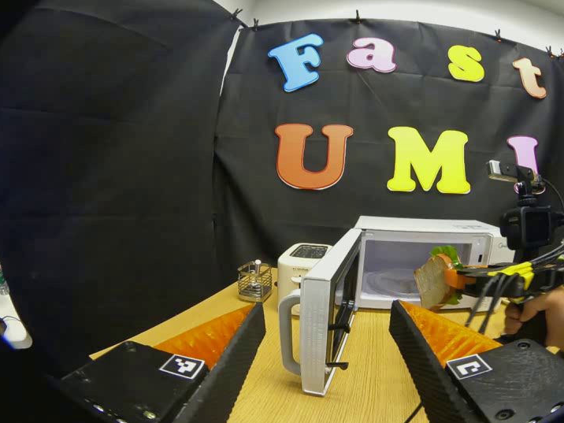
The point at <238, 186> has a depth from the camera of 39 inches.
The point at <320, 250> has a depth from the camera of 25 inches.
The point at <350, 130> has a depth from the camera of 36 inches.
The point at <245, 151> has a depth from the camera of 39 inches.
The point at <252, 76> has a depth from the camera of 39 inches.
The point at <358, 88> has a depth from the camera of 35 inches.
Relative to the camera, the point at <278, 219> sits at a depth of 38 inches.
